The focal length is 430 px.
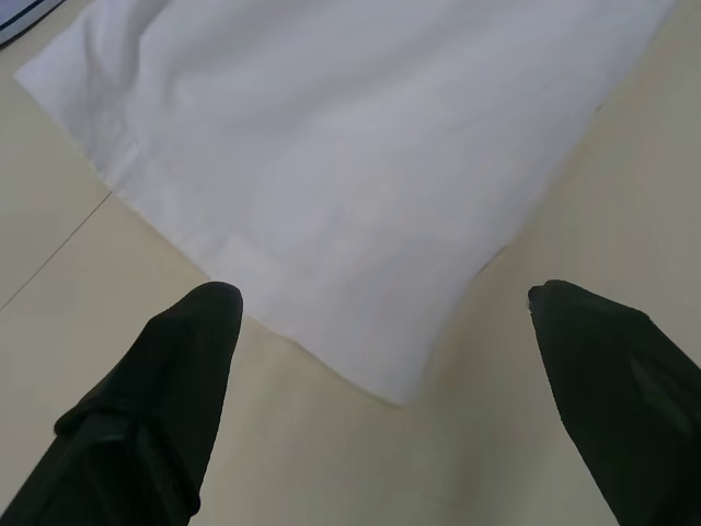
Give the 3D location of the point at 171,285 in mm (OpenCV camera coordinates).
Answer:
(-93, 11, 224)

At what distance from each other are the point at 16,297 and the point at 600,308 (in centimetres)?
28.8

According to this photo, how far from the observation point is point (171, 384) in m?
0.063

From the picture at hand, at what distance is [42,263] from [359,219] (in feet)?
0.616

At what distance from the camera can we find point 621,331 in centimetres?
6.9

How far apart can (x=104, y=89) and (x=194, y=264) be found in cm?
13.1

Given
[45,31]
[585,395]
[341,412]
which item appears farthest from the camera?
[45,31]

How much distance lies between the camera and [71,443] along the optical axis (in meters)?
0.056

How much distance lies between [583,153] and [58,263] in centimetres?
29.1

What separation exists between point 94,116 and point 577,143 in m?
0.275

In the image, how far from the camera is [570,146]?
21.3 centimetres

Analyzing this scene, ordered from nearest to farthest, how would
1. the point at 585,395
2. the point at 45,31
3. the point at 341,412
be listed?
1. the point at 585,395
2. the point at 341,412
3. the point at 45,31

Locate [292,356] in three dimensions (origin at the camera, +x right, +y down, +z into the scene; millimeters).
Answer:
(-27, 43, 201)

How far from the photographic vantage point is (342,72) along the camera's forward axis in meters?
0.234

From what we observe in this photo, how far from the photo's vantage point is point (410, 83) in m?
0.229

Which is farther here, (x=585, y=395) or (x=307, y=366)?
(x=307, y=366)

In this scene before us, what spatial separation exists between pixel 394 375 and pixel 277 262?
0.262ft

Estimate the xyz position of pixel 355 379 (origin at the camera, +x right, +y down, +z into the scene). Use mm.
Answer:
(2, 50, 189)

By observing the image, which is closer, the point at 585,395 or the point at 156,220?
the point at 585,395

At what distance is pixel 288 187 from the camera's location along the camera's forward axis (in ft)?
0.738

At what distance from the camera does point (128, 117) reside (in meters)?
0.253

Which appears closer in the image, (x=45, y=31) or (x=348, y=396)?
(x=348, y=396)

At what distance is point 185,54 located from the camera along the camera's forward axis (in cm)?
25.2
